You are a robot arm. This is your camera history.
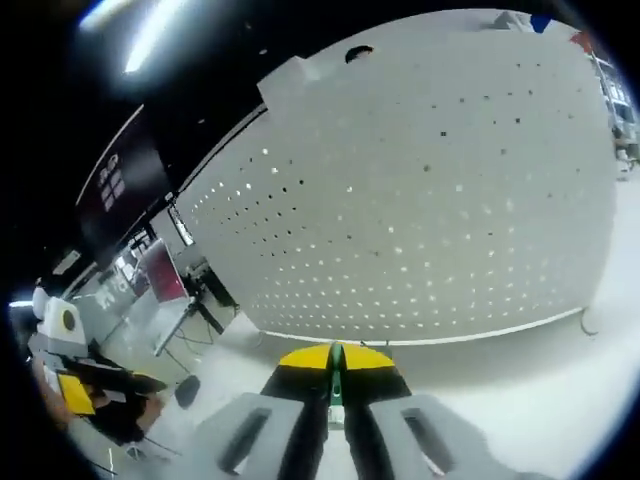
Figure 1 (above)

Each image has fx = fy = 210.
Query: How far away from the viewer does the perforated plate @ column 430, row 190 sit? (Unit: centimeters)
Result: 17.6 cm
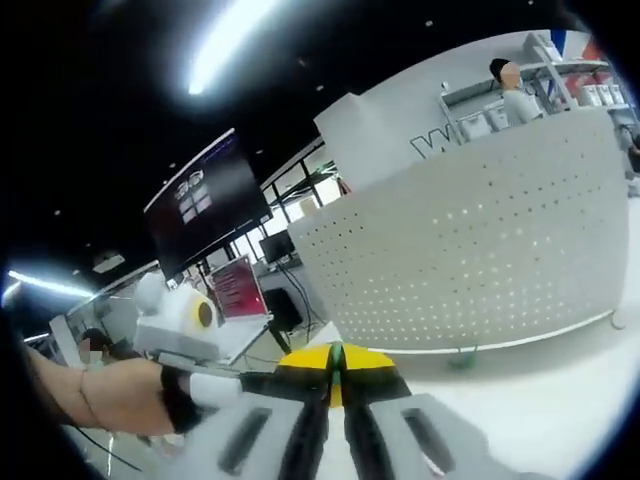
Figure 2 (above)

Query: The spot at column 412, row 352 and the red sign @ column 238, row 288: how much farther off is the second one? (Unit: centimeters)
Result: 35.1 cm
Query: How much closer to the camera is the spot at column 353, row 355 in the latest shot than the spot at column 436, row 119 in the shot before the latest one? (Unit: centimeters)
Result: 4.8 cm
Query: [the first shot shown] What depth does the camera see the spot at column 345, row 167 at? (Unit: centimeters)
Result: 19.6 cm
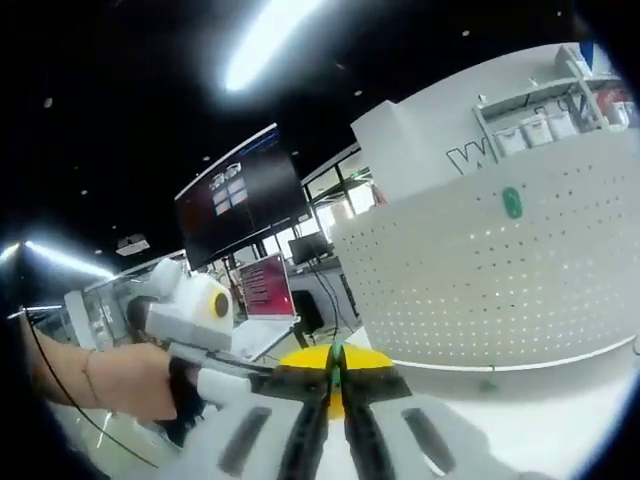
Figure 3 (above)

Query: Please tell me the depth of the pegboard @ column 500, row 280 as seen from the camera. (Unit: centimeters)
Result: 24.9 cm
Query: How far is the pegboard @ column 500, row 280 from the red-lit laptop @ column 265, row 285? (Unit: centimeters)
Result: 75.5 cm
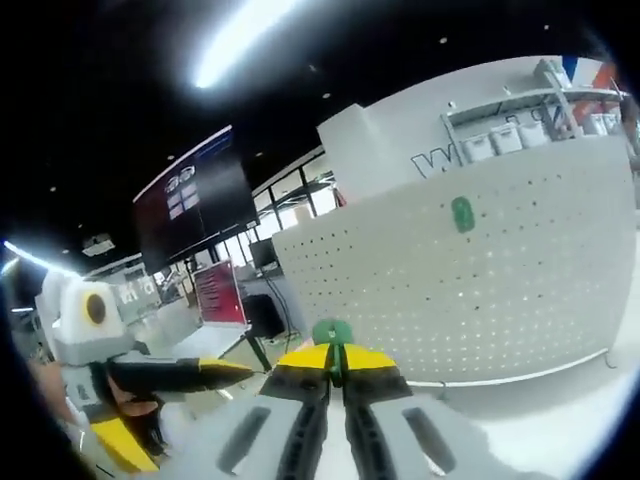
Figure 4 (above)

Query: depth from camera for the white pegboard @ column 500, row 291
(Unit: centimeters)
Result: 21.9 cm
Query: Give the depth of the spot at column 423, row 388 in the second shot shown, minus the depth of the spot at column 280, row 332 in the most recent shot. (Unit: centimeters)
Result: -222.7 cm
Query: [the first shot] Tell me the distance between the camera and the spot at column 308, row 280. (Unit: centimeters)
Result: 30.5 cm
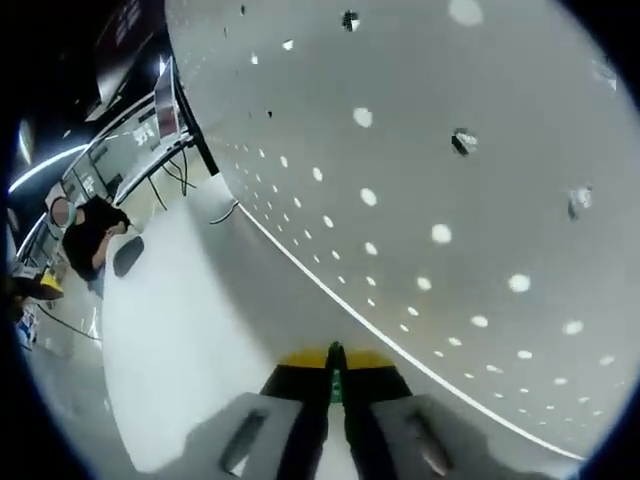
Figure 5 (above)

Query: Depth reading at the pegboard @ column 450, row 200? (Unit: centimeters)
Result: 5.0 cm
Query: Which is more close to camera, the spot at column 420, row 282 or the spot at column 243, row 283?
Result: The spot at column 420, row 282
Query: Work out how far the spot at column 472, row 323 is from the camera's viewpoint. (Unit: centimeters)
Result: 7.0 cm
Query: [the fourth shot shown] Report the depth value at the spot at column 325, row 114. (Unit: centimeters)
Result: 265.5 cm
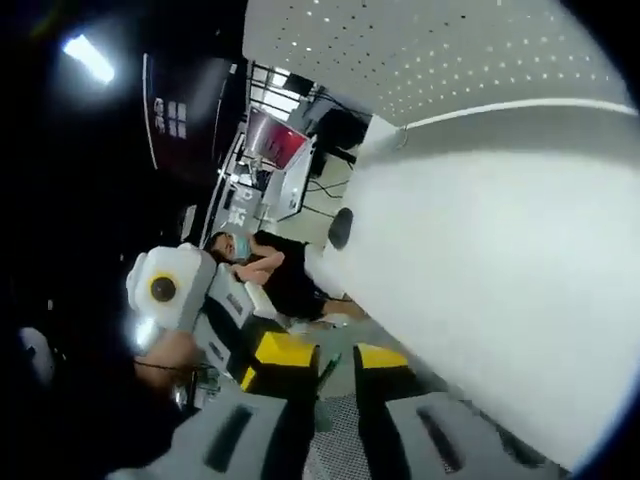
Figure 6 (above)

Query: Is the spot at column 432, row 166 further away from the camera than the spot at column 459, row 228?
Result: Yes
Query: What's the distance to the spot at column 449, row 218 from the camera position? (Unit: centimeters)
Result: 25.5 cm
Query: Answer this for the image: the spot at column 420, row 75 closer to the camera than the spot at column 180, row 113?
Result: Yes
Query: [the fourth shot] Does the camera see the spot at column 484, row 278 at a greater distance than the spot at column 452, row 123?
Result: No
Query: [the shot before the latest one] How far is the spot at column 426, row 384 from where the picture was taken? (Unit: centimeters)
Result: 12.6 cm
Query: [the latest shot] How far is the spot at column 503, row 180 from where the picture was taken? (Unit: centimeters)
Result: 18.4 cm
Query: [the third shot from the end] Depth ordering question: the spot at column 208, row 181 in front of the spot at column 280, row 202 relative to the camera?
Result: Yes
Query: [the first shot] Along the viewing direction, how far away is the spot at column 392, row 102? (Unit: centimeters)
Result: 14.6 cm
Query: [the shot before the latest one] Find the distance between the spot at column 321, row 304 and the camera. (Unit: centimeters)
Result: 18.8 cm
